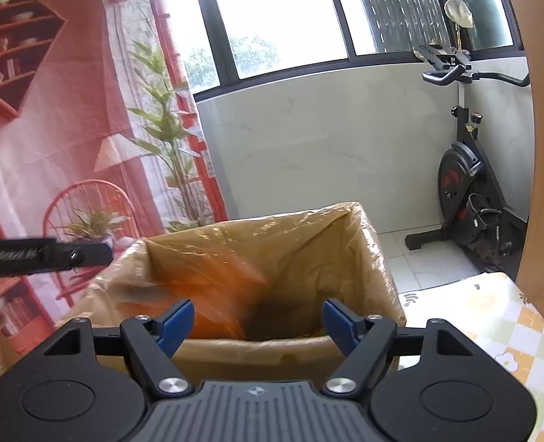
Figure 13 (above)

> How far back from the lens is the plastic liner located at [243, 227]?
32.9 centimeters.
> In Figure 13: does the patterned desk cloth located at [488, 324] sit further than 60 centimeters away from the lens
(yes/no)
No.
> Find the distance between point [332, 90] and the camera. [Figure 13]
132.8 centimeters.
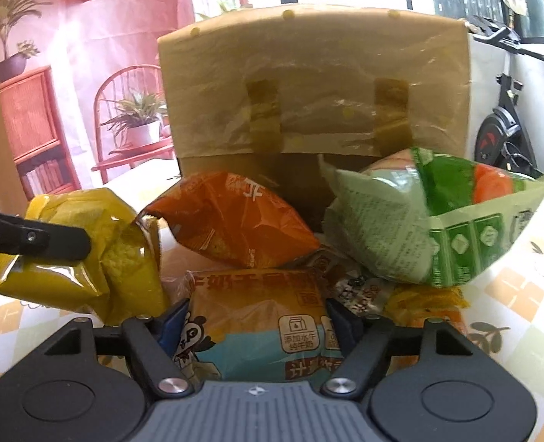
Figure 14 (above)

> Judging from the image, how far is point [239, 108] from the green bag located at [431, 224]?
18.6 centimeters.
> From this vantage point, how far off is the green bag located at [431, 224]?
14.3 centimeters.
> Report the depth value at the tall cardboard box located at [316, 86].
21.4 centimeters.
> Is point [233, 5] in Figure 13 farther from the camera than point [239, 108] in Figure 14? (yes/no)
Yes.
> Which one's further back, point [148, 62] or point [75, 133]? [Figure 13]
Point [148, 62].
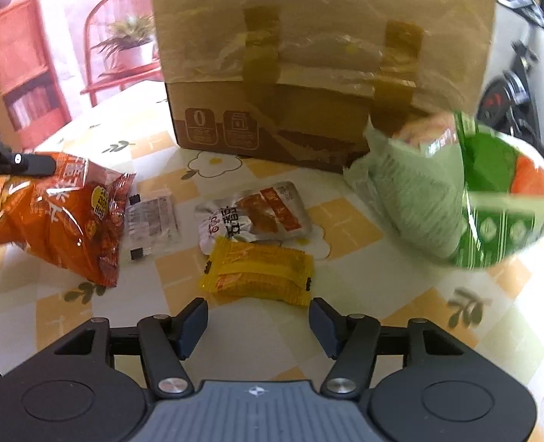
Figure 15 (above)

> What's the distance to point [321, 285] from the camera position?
17.7 centimeters.
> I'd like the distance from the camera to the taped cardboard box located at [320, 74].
20.0 centimeters.
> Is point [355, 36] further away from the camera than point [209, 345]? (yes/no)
Yes.
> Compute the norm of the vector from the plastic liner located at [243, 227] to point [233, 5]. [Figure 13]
158.5 centimeters.
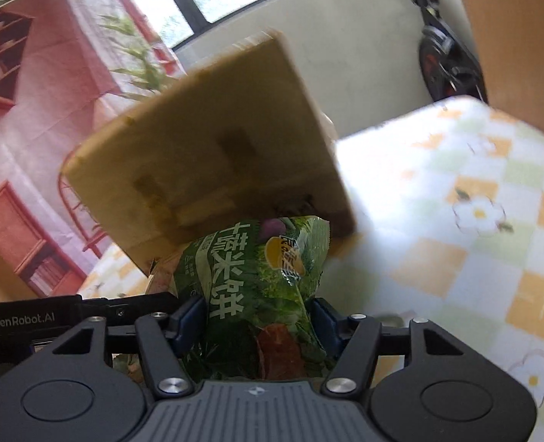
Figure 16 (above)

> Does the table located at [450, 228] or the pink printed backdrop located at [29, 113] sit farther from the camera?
The pink printed backdrop.
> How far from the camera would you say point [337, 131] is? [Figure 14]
22.6 centimeters.
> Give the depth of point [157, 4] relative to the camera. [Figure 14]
84.2 centimeters.
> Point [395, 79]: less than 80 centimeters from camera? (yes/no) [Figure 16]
No.
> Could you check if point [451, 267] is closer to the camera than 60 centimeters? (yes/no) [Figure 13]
No.
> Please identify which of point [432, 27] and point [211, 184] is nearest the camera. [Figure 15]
Point [432, 27].
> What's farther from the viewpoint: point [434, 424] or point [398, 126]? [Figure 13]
Point [398, 126].
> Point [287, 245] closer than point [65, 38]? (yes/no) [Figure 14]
Yes.
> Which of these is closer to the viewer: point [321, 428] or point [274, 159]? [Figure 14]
Point [321, 428].
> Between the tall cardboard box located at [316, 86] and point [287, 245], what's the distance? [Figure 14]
14.1 centimeters.
